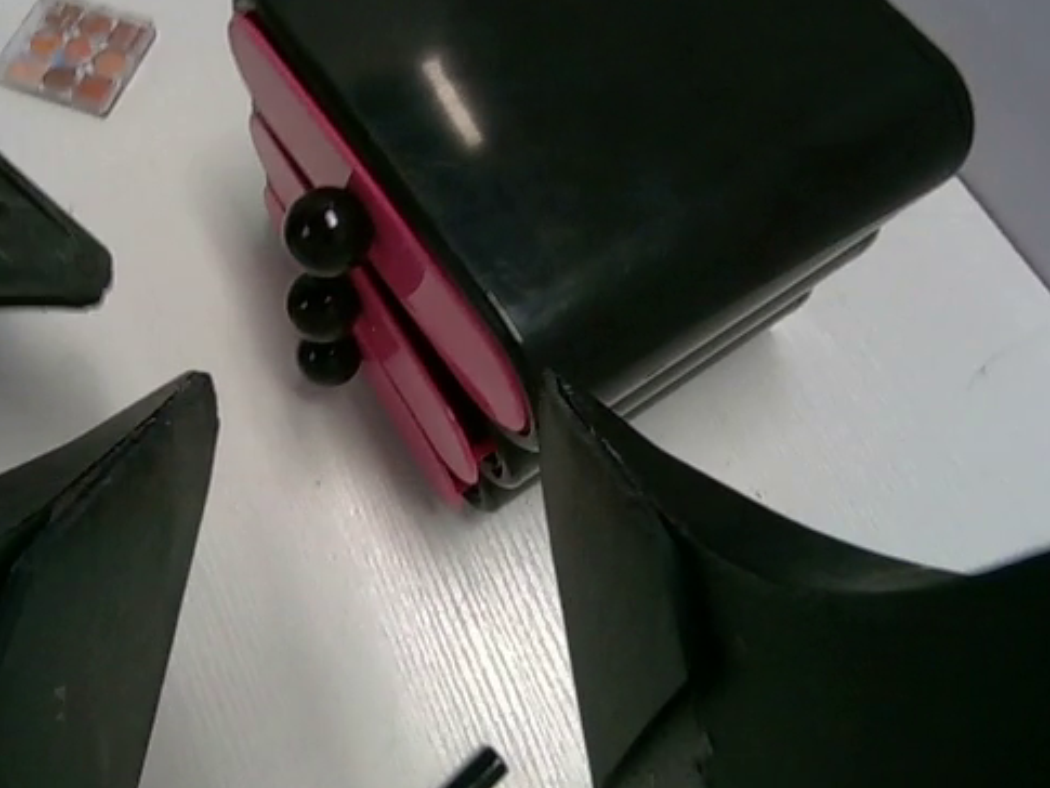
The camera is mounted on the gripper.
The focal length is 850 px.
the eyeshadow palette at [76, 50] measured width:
0.08 metres
